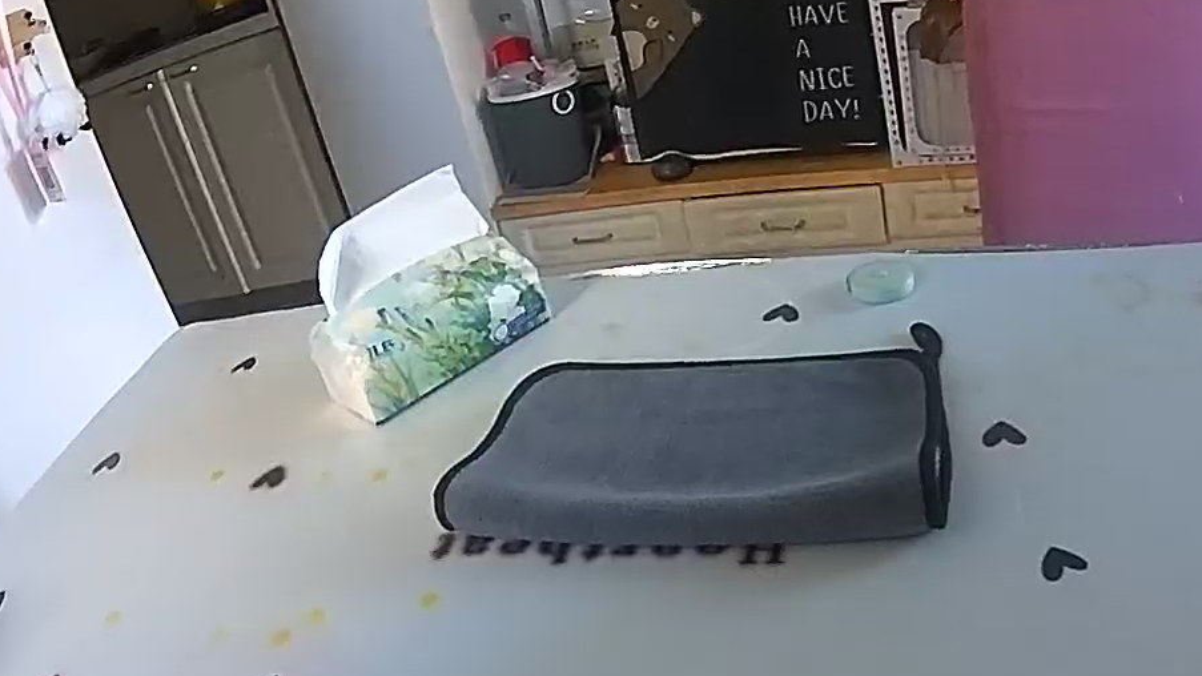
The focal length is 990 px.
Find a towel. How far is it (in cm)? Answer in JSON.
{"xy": [708, 451], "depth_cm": 60.2}
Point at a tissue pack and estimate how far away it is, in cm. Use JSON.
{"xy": [429, 324], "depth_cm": 72.5}
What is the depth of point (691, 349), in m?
0.726
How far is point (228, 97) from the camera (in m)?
2.403
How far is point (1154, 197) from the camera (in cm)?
176.7
